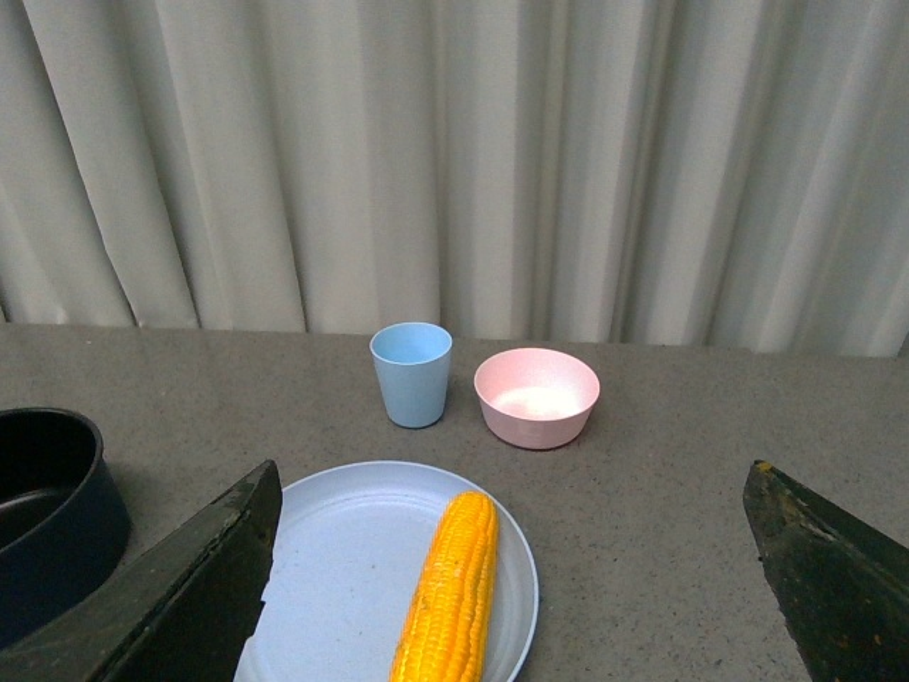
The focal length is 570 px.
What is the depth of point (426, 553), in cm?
41.9
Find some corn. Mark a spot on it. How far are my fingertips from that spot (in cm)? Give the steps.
Where the fingertips would meet: pixel (499, 474), depth ~ 10.0 cm
Corn: pixel (446, 625), depth ~ 31.8 cm
Ahead = object depth - fingertip depth = 31.8 - 10.0 = 21.8 cm
Right of the fingertips ~ -1.3 cm
Down from the fingertips ~ 13.5 cm
Total distance = sqrt(ahead**2 + right**2 + down**2) = sqrt(21.8**2 + (-1.3)**2 + 13.5**2) = 25.7 cm
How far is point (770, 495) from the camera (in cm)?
9.2
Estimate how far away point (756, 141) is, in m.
0.60
